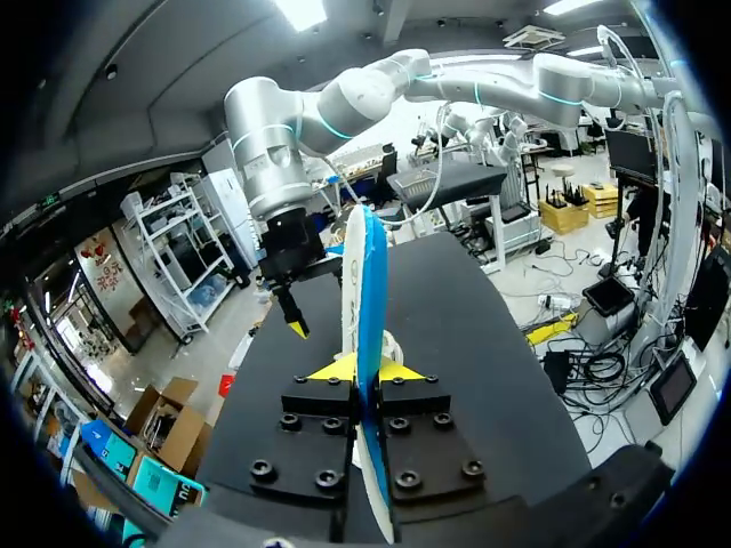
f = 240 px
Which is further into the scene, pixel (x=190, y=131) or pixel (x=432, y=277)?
pixel (x=190, y=131)
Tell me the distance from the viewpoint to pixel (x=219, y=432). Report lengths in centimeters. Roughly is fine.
38
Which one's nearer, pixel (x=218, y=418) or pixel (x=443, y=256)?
pixel (x=218, y=418)
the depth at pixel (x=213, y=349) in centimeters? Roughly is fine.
216
